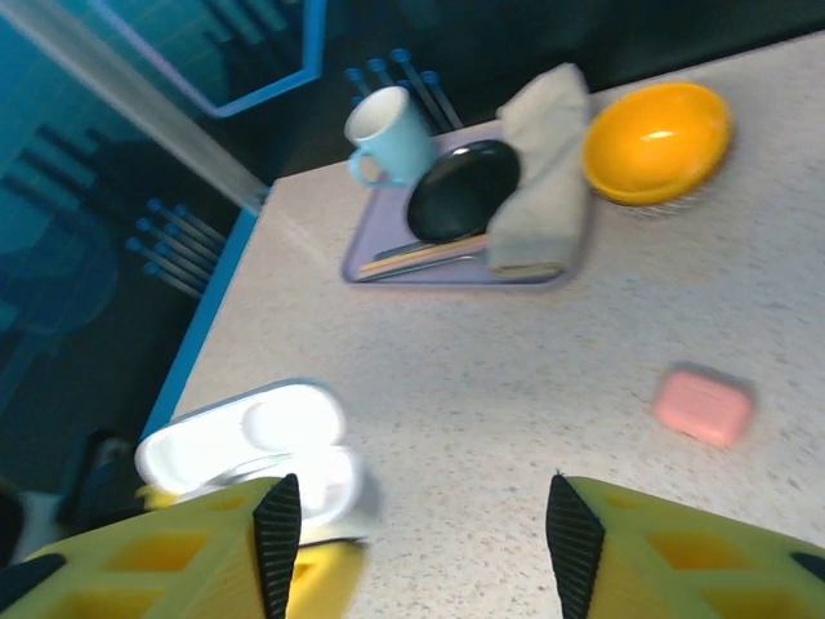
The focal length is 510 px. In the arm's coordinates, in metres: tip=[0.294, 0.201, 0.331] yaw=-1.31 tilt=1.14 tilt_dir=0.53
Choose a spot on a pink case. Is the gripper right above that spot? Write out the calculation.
Pink case: pixel (709, 409)
Going straight down, the gripper lands at: (679, 615)
Error right in the picture: about 0.056 m
Error up in the picture: about 0.120 m
Picture right, in the arm's axes = (cos(yaw), sin(yaw)) = (cos(-1.31), sin(-1.31)) = (0.258, -0.966)
Picture up, in the arm's axes = (-sin(yaw), cos(yaw)) = (0.966, 0.258)
Move = error right * picture right + error up * picture up = 0.056 * (0.258, -0.966) + 0.120 * (0.966, 0.258) = (0.130, -0.023) m
Goal = tip + move = (0.294, 0.201) + (0.130, -0.023) = (0.424, 0.178) m
Length of the move = sqrt(0.130^2 + (-0.023)^2) = 0.132 m
Lined up (within 0.02 m)? 0.132 >= 0.02, so no
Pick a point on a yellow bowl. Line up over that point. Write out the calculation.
Yellow bowl: pixel (660, 141)
Going straight down, the gripper lands at: (679, 615)
Error right in the picture: about 0.091 m, after correcting for the viewing angle (in raw pixels, the point is left of the landing spot)
Error up in the picture: about 0.350 m
Picture right, in the arm's axes = (cos(yaw), sin(yaw)) = (cos(-1.31), sin(-1.31)) = (0.258, -0.966)
Picture up, in the arm's axes = (-sin(yaw), cos(yaw)) = (0.966, 0.258)
Move = error right * picture right + error up * picture up = 0.091 * (0.258, -0.966) + 0.350 * (0.966, 0.258) = (0.362, 0.002) m
Goal = tip + move = (0.294, 0.201) + (0.362, 0.002) = (0.656, 0.203) m
Length of the move = sqrt(0.362^2 + 0.002^2) = 0.362 m
Already lined up (within 0.02 m)? 0.362 >= 0.02, so no
